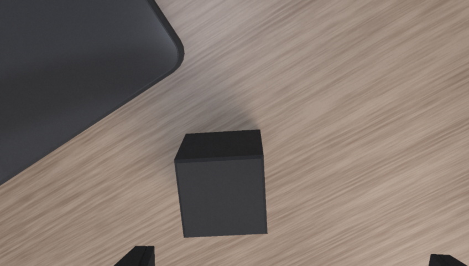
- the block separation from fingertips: 0.04 m
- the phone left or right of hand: left
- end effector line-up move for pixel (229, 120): 0.02 m to the left, then 0.03 m up
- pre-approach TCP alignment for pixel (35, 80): 0.10 m to the left, then 0.05 m up
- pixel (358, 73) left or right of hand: right
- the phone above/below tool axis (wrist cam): 0.05 m up
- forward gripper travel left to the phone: 0.06 m
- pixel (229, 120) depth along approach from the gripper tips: 0.06 m
